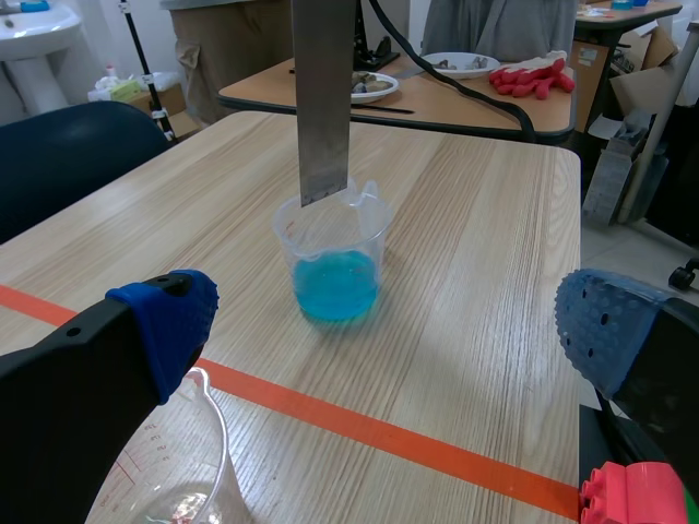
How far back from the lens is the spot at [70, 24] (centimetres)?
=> 192.0 cm
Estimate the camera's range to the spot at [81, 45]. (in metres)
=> 2.029 m
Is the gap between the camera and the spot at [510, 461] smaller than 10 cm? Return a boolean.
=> False
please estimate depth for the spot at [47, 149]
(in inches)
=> 23.3 in
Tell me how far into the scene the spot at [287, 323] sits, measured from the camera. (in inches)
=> 14.6 in
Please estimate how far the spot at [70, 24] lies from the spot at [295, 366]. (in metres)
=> 2.334 m
